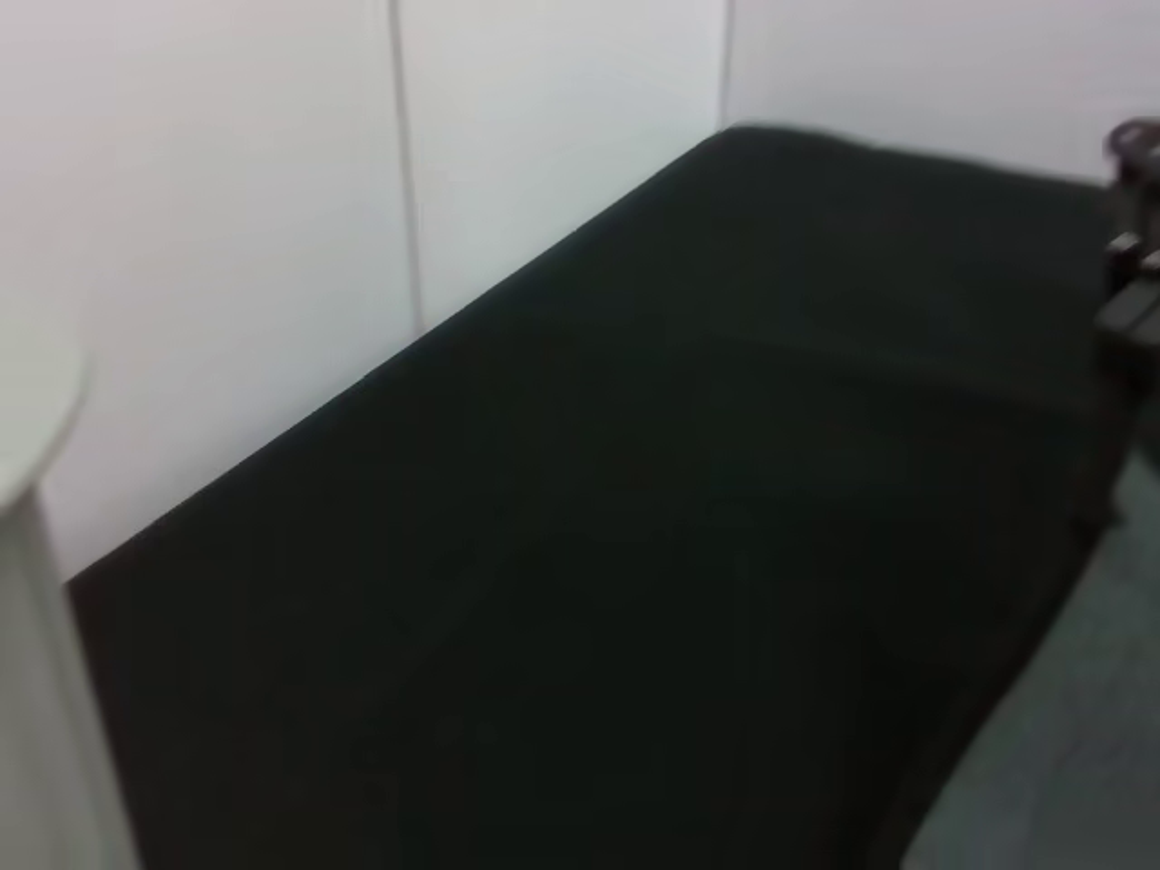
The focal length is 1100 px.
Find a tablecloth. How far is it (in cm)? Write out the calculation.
Position in the image: (635, 510)
Edges: (198, 494), (1111, 494)
Size in the image = 1111 - 198 = 913 px
Physical size ~ 36.3 cm
Depth = focal length * physical size / size in the image = 1100 * 36.3 / 913 = 43.7 cm
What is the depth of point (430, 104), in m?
0.504
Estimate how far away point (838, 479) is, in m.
0.456
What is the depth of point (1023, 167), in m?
0.751
